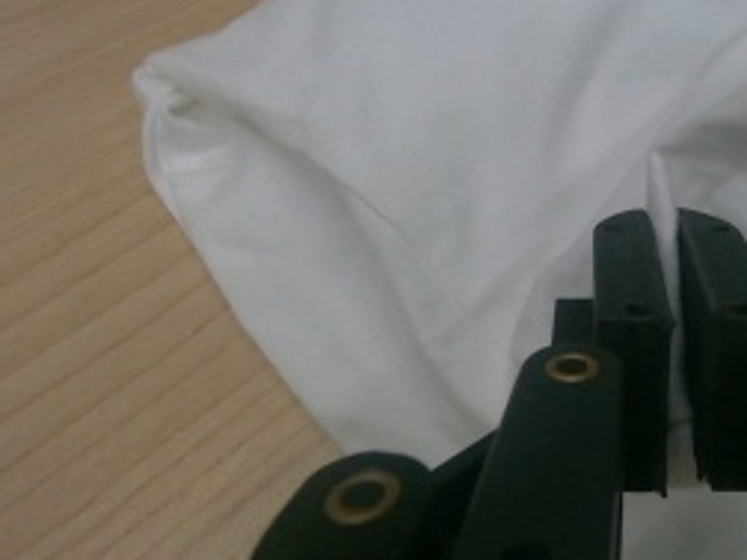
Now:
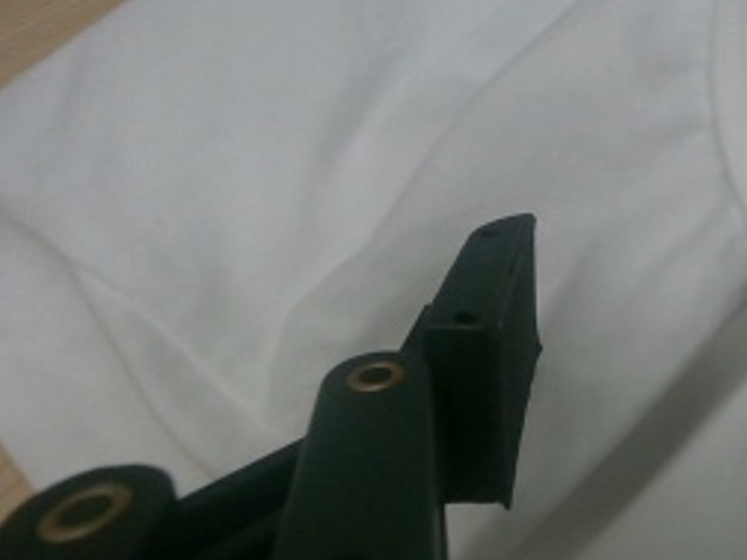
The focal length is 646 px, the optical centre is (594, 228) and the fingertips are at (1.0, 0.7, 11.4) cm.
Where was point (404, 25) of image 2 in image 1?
out of view
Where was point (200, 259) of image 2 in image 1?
[453, 195]
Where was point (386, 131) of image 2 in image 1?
[622, 83]
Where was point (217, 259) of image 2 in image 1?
[468, 197]
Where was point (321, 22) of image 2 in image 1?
out of view
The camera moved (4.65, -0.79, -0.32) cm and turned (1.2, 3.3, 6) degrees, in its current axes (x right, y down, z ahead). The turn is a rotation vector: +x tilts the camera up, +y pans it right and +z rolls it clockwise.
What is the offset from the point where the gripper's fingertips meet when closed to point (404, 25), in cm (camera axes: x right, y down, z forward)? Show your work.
Same point in image 1: out of view, so can't triangulate
Depth by eye ≈ 18.2 cm
Right of the camera = (x - centre x) × depth / focal length = (404 - 594) × 18.2 / 646 = -5.4 cm
Down from the camera = (y - centre y) × depth / focal length = (25 - 228) × 18.2 / 646 = -5.7 cm
From the fingertips = (right, down, depth) - fingertips = (-5.4, -5.7, 18.2) - (1.0, 0.7, 11.4) = (-6.4, -6.4, 6.8) cm
Between the fingers? no
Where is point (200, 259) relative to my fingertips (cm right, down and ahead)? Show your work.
Same point in image 1: (453, 195)
Lens distortion: small
Without the rotation = (453, 195) rotated by (-1.2, -3.3, -6) degrees = (412, 225)
Parallax in x = 412 - 200 = 212 px
Pixels from centre = 412 - 594 = -182 px
Depth = (focal length × move right - pixels from centre × move ahead) / parallax = (646 × 4.65 - (-182) × (-0.32)) / 212 = (3003.9 - 58.24) / 212 = 2945.66 / 212 = 13.9 cm
Right of the camera = (x - centre x) × depth / focal length = (200 - 594) × 13.9 / 646 = -8.5 cm
Down from the camera = (y - centre y) × depth / focal length = (259 - 228) × 13.9 / 646 = 0.7 cm
From the fingertips = (right, down, depth) - fingertips = (-8.5, 0.7, 13.9) - (1.0, 0.7, 11.4) = (-9.5, 0.0, 2.5) cm
Between the fingers? no
